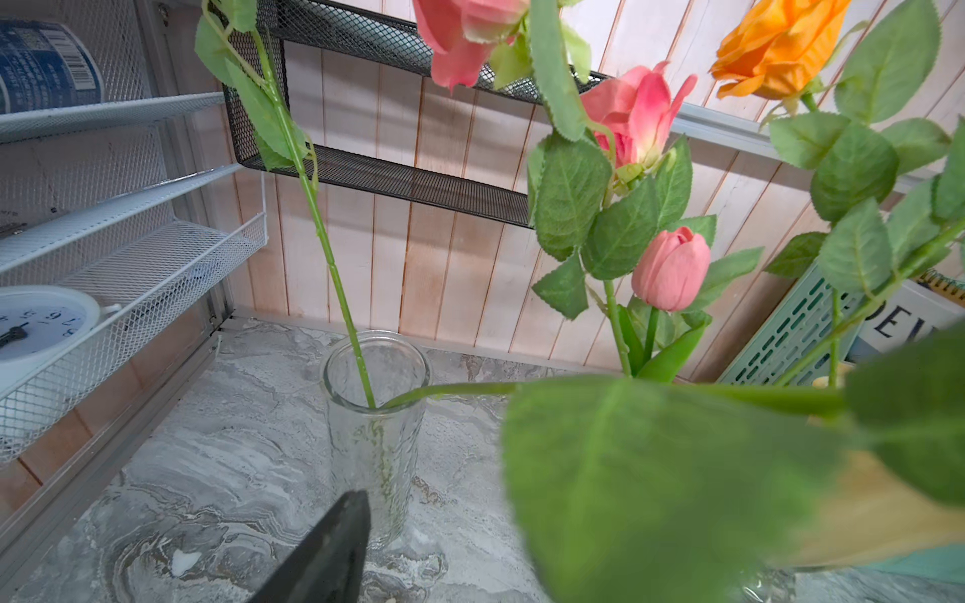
| left or right from the jaws to the stem at (309, 185) | left |
| left or right from the jaws to the orange rose | right |
| up-down alignment to the orange rose, tool frame (centimeters; count down as positive) | -12.6 |
| forward reach from fingertips to the stem at (309, 185) (centimeters) | 14.8 |
| the orange rose depth along approach from the jaw tips (centimeters) | 18.0 |
